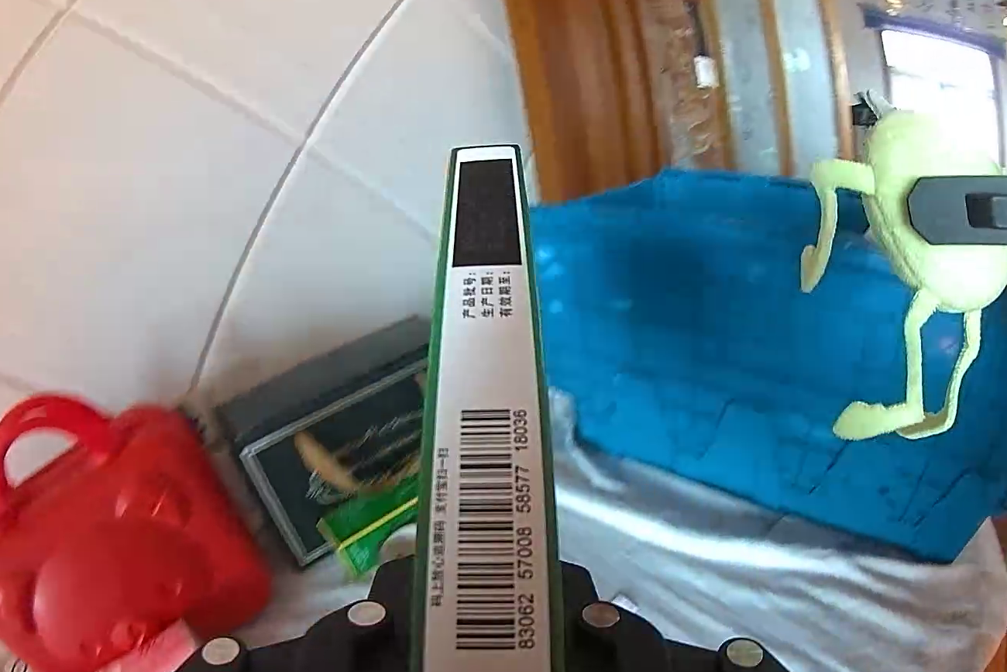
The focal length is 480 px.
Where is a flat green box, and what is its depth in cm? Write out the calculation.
Location: (486, 467)
Edges: (422, 466), (551, 469)
Span in the image = sqrt((551 - 422)^2 + (469 - 466)^2) = 129 px
Real span ≈ 2.0 cm
Distance = focal length * real span / span in the image = 480 * 2.0 / 129 = 7.4 cm
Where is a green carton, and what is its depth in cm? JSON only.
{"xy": [372, 529], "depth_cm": 46.0}
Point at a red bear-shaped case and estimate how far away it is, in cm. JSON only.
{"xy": [94, 537], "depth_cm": 27.5}
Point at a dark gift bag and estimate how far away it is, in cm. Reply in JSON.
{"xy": [334, 436], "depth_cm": 46.0}
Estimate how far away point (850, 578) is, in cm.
32.9
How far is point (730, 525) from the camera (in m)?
0.431
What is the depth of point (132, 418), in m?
0.343
